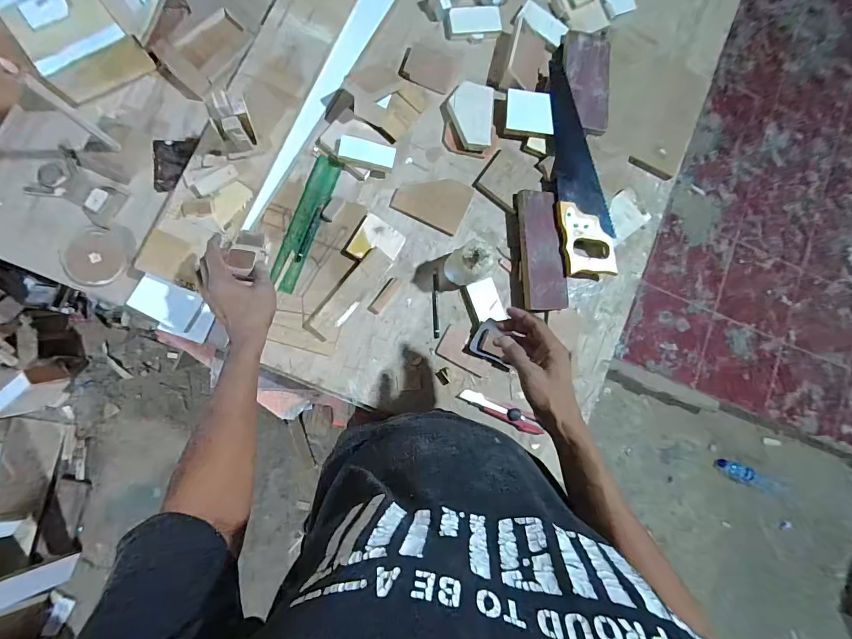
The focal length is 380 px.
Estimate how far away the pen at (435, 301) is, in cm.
70.2
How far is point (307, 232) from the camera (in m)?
0.672
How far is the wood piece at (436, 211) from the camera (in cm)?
70.5
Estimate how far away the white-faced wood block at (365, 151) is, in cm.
67.7
